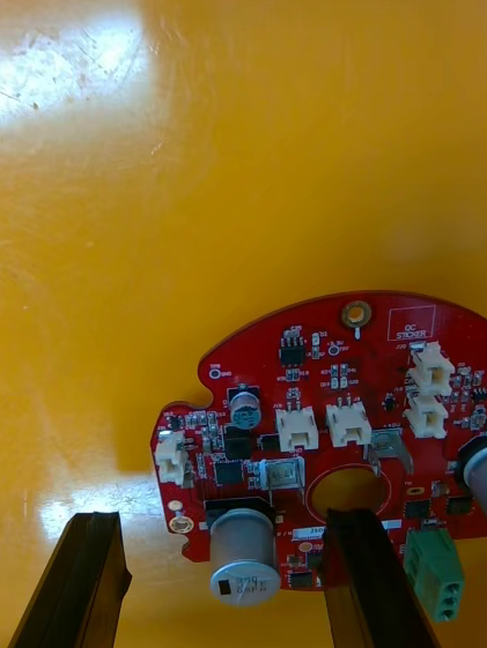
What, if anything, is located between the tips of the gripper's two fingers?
Part of a circuit board.
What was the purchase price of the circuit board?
The photo cannot show that.
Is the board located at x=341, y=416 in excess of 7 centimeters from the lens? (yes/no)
Yes.
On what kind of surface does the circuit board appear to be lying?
A shiny, orange-yellow surface.
